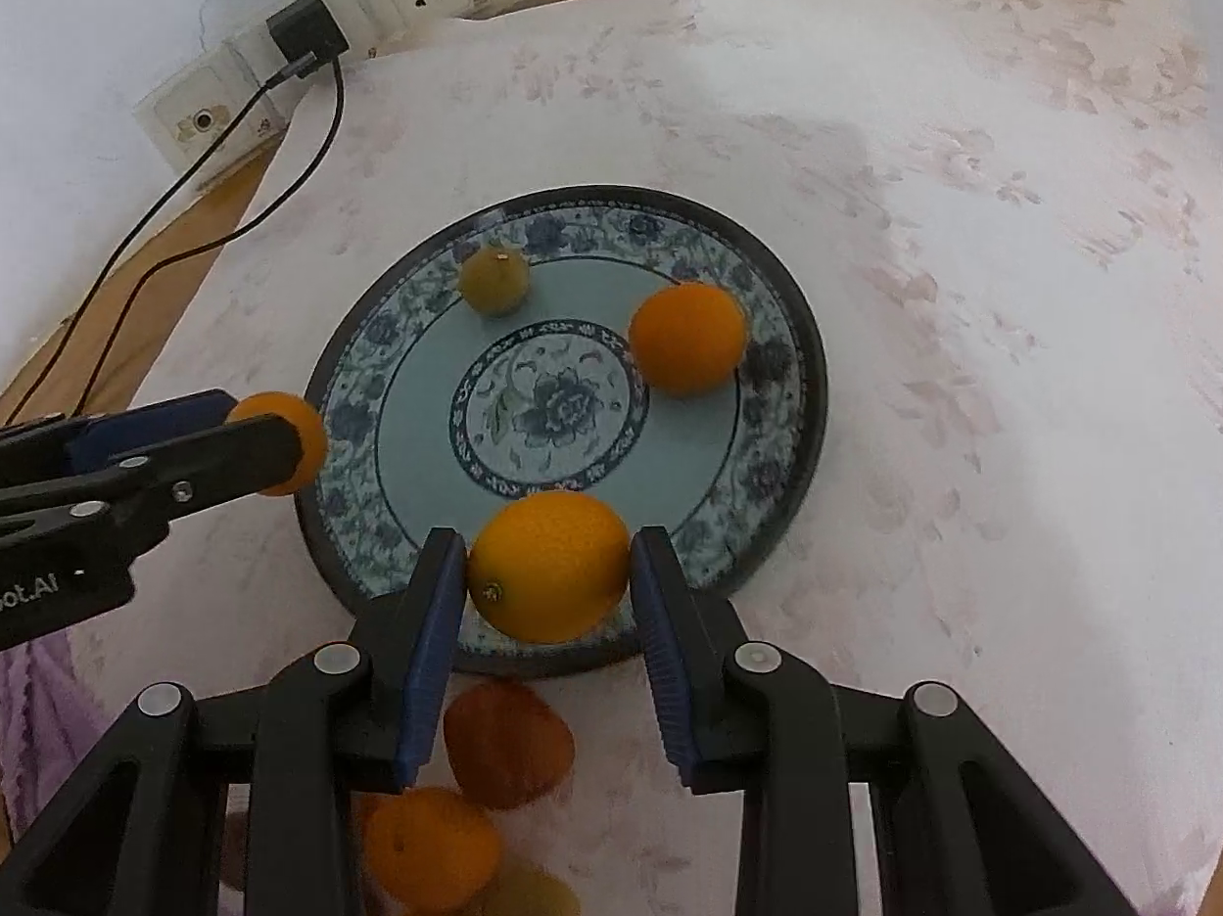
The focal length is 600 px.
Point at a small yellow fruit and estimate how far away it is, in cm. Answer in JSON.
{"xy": [547, 565], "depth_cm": 11.0}
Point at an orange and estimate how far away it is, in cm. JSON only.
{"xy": [688, 331], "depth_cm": 16.5}
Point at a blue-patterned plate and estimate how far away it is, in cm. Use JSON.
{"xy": [454, 410], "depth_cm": 20.6}
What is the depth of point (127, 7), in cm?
26.8
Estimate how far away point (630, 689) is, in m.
0.147
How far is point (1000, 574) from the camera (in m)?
0.128
